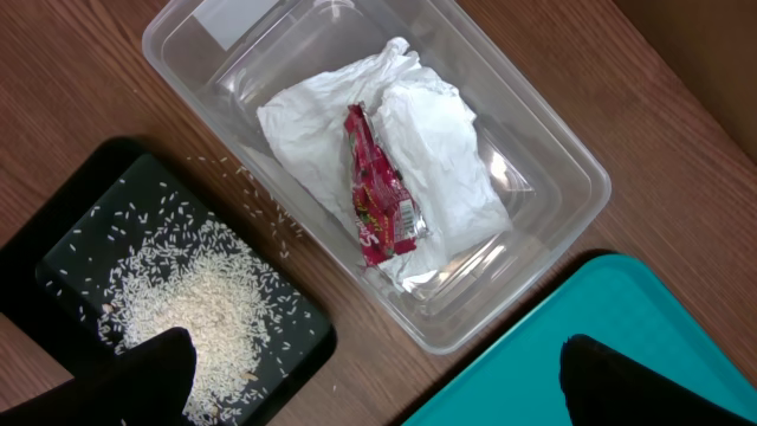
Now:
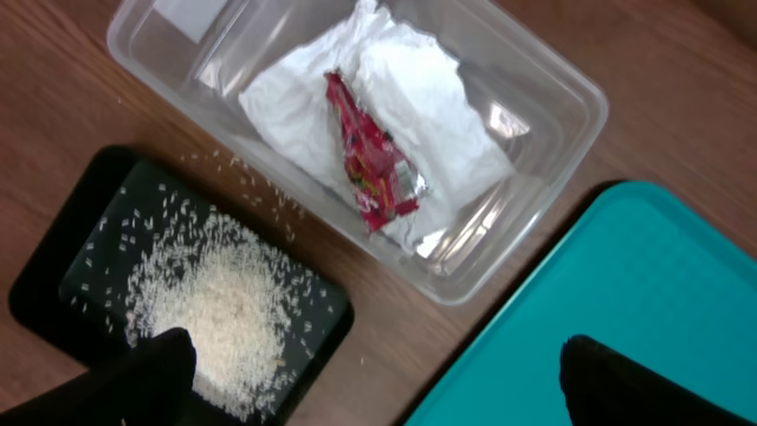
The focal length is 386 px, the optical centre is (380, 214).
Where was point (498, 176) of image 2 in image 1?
[496, 229]
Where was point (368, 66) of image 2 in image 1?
[390, 104]
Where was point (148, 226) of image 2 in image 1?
[142, 220]
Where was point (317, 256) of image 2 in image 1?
[307, 276]
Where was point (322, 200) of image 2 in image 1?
[322, 224]
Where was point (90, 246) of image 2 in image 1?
[77, 231]
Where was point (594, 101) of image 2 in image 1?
[599, 178]
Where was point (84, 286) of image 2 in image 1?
[63, 270]
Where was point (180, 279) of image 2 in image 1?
[165, 278]
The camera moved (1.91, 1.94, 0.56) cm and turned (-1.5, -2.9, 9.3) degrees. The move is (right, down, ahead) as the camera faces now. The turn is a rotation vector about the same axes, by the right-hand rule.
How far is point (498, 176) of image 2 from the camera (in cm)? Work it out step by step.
Same point in image 1: (496, 229)
Lens distortion: small
Corrected for the turn = (496, 229) rotated by (1.5, 2.9, -9.3) degrees = (518, 198)
Parallax in y = 198 - 176 = 22 px
Pixels from centre = 198 - 214 = -16 px
Depth = (focal length × move down - pixels from centre × move ahead) / parallax = (386 × 1.94 - (-16) × 0.56) / 22 = (748.84 - (-8.96)) / 22 = 757.8 / 22 = 34.4 cm
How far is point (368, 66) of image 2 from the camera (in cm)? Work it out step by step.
Same point in image 1: (390, 104)
Lens distortion: small
Corrected for the turn = (390, 104) rotated by (1.5, 2.9, -9.3) degrees = (391, 91)
Parallax in y = 91 - 66 = 25 px
Pixels from centre = 91 - 214 = -123 px
Depth = (focal length × move down - pixels from centre × move ahead) / parallax = (386 × 1.94 - (-123) × 0.56) / 25 = (748.84 - (-68.88)) / 25 = 817.72 / 25 = 32.7 cm
